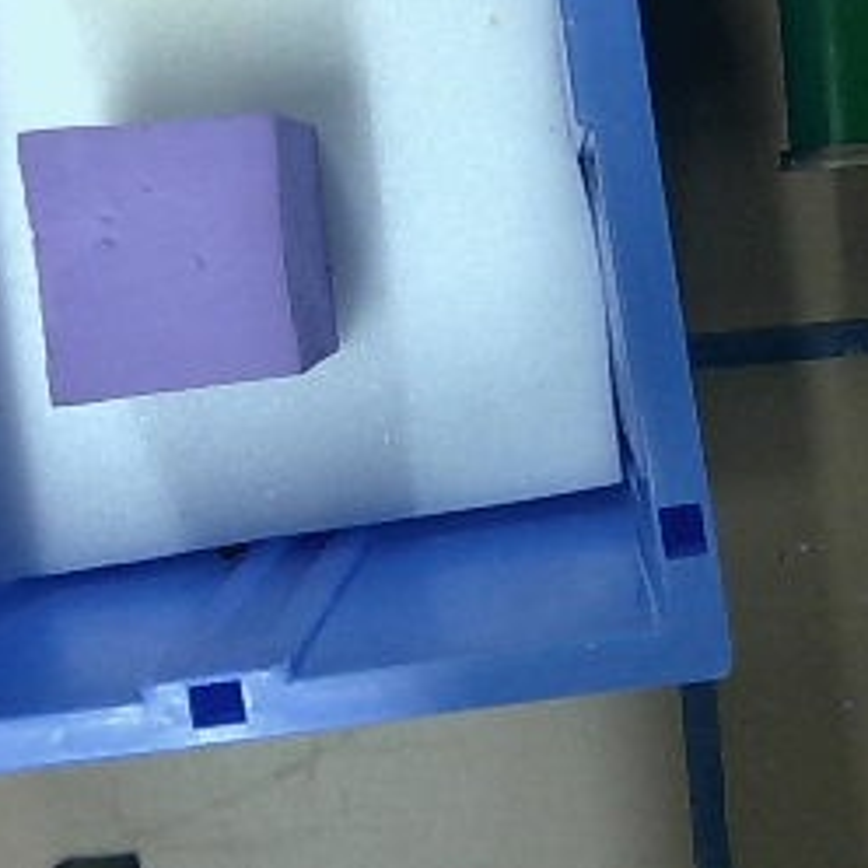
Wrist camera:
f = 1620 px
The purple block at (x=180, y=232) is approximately 66 mm in width.
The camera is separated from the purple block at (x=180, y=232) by 358 mm.
